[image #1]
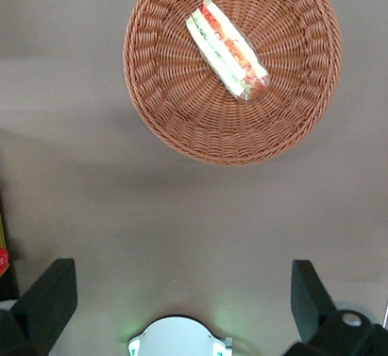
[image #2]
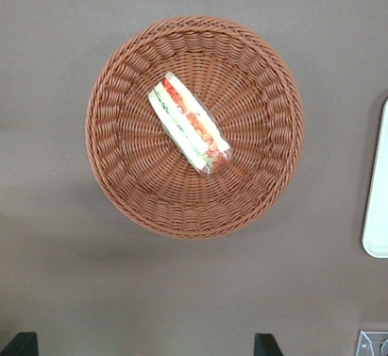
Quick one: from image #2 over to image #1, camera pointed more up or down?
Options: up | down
down
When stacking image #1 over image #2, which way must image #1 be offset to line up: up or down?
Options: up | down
down
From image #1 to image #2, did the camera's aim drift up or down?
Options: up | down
up
